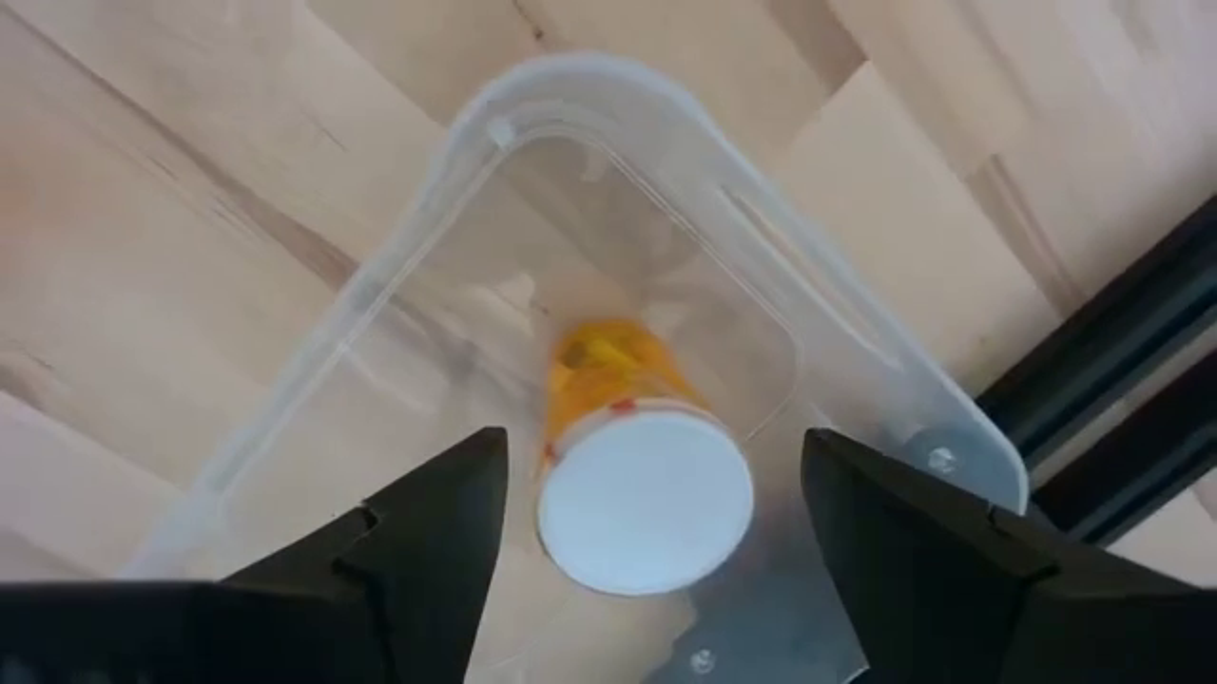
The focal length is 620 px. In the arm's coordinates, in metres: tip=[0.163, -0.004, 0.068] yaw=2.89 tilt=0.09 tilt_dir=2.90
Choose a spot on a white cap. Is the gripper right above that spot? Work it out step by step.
White cap: pixel (643, 512)
Going straight down, the gripper lands at: (648, 406)
Offset right in the image ≈ -0.001 m
Offset up in the image ≈ -0.024 m
Image right, in the arm's axes = (cos(yaw), sin(yaw)) = (cos(2.89), sin(2.89)) = (-0.969, 0.249)
Image up, in the arm's axes = (-sin(yaw), cos(yaw)) = (-0.249, -0.969)
Move = offset right × image right + offset up × image up = -0.001 × (-0.969, 0.249) + (-0.024) × (-0.249, -0.969) = (0.007, 0.023) m
Goal = tip + move = (0.163, -0.004) + (0.007, 0.023) = (0.170, 0.019) m
Distance to move = √(0.007² + 0.023²) = 0.024 m
Lined up (within 0.02 m)? 0.024 ≥ 0.02, so no
